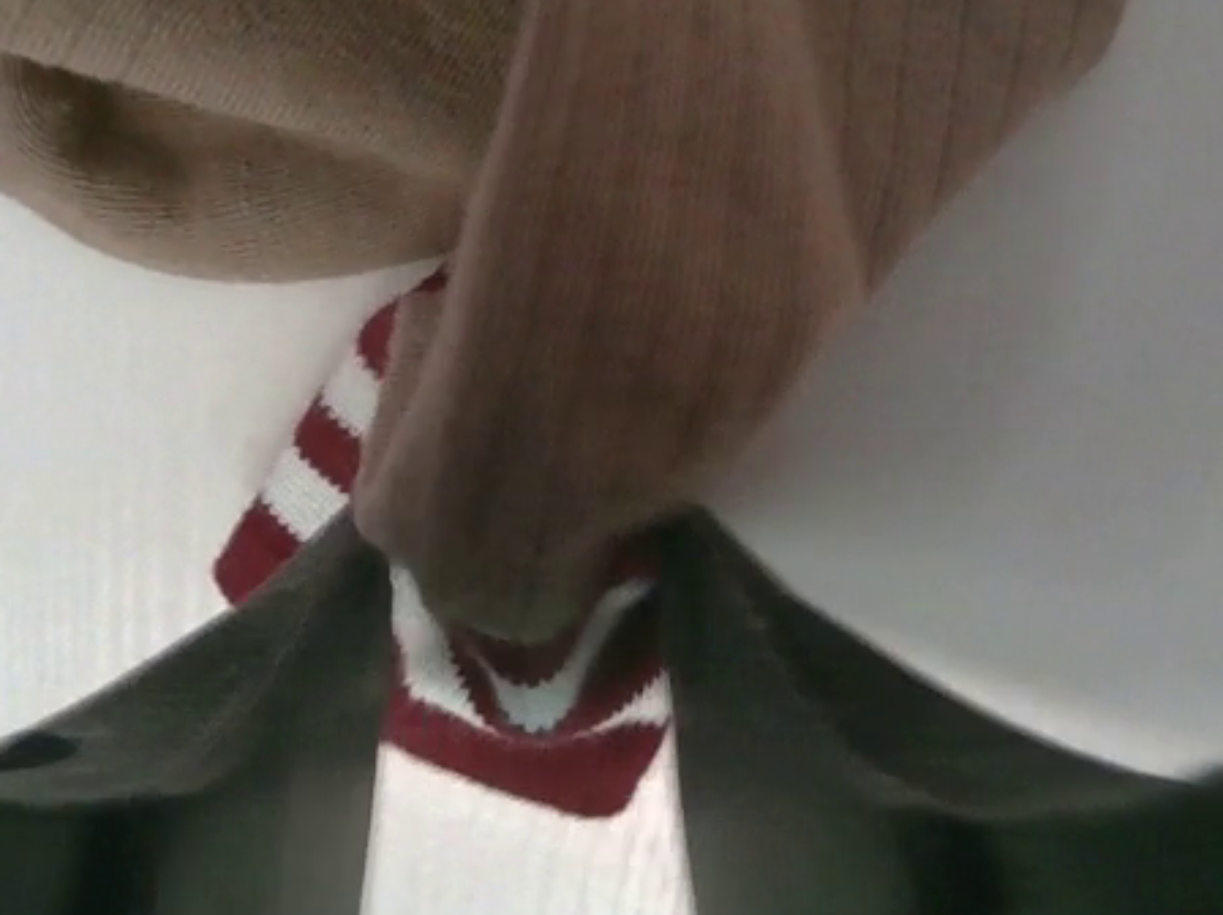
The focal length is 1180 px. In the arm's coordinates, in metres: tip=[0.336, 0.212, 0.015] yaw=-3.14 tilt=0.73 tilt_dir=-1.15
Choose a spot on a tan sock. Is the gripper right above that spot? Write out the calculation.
Tan sock: at (276, 1)
Spot straight below the gripper: (528, 517)
Error right in the picture ≈ -0.025 m
Error up in the picture ≈ 0.062 m
Picture right, in the arm's axes = (cos(yaw), sin(yaw)) = (cos(-3.14), sin(-3.14)) = (-1.000, -0.002)
Picture up, in the arm's axes = (-sin(yaw), cos(yaw)) = (0.002, -1.000)
Move = error right × picture right + error up × picture up = -0.025 × (-1.000, -0.002) + 0.062 × (0.002, -1.000) = (0.025, -0.062) m
Goal = tip + move = (0.336, 0.212) + (0.025, -0.062) = (0.361, 0.150) m
Length of the move = √(0.025² + (-0.062)²) = 0.067 m
Lined up (within 0.02 m)? 0.067 ≥ 0.02, so no
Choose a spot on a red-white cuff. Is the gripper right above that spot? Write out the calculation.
Red-white cuff: at (521, 733)
Spot straight below the gripper: (528, 517)
Error right in the picture ≈ 0.003 m
Error up in the picture ≈ -0.024 m
Picture right, in the arm's axes = (cos(yaw), sin(yaw)) = (cos(-3.14), sin(-3.14)) = (-1.000, -0.002)
Picture up, in the arm's axes = (-sin(yaw), cos(yaw)) = (0.002, -1.000)
Move = error right × picture right + error up × picture up = 0.003 × (-1.000, -0.002) + (-0.024) × (0.002, -1.000) = (-0.003, 0.024) m
Goal = tip + move = (0.336, 0.212) + (-0.003, 0.024) = (0.333, 0.236) m
Length of the move = √((-0.003)² + 0.024²) = 0.024 m
Lined up (within 0.02 m)? 0.024 ≥ 0.02, so no
